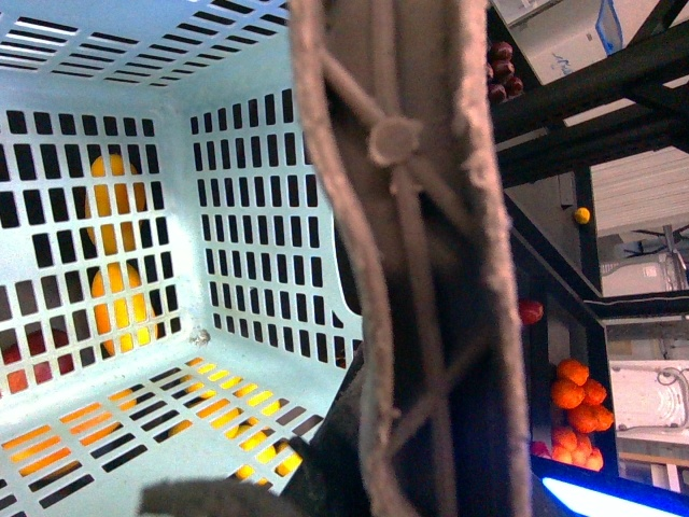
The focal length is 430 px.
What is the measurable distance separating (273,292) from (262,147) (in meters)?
0.105

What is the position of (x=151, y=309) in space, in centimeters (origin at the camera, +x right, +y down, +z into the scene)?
(-15.0, 3.5, 33.3)

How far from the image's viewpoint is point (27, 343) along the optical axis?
0.901 ft

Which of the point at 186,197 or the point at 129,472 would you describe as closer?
the point at 129,472

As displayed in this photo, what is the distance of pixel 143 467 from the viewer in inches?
9.68

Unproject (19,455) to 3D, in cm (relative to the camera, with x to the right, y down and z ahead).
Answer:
(-19.3, 11.4, 25.4)

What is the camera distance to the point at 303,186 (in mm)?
288

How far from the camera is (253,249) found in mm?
320

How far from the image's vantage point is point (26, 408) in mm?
280

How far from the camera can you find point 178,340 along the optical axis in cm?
35.5

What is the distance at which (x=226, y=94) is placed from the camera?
293 millimetres

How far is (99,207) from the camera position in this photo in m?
0.296

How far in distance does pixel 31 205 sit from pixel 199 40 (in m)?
0.149

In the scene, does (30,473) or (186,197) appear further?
(186,197)

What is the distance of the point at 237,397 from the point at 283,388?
33 mm

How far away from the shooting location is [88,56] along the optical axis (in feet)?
0.759

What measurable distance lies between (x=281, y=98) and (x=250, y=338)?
184 millimetres

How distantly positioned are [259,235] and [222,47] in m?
0.120

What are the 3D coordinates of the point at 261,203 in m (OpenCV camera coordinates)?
(-0.060, -0.044, 0.310)

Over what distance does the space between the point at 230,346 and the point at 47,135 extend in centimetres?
19.6
